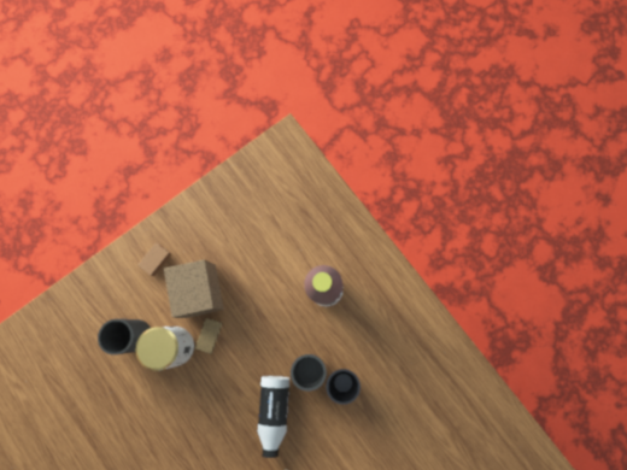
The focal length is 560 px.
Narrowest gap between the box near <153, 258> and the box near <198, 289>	33mm
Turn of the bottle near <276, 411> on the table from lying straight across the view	86 degrees
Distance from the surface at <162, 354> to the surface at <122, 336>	157mm
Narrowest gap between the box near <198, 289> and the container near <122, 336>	68mm
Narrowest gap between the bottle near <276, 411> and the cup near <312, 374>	9mm
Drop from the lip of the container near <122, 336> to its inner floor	98mm
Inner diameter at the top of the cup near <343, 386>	54mm
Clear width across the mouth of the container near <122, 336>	55mm
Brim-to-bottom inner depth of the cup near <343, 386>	64mm
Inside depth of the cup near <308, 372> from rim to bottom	55mm
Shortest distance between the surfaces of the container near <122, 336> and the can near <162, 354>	10mm
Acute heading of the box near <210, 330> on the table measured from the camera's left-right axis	71 degrees
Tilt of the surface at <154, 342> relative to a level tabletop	0 degrees
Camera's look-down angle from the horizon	80 degrees
